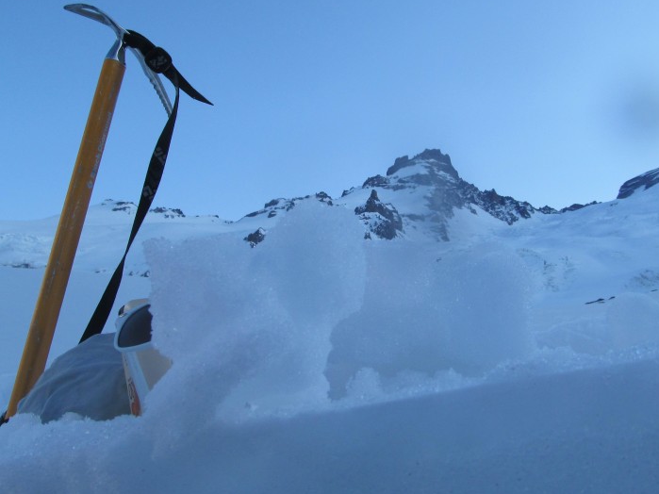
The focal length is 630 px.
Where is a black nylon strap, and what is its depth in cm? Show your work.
Position in the image: (137, 222)
Opposite edges: (81, 342), (177, 86)
Apparent size = sqrt((177 - 81)**2 + (342 - 86)**2) = 273 px
True size ~ 44.0 cm
Depth = focal length * true size / apparent size = 630 * 44.0 / 273 = 101.5 cm
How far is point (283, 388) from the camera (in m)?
0.824
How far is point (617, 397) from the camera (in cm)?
80.0
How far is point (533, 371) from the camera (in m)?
0.806
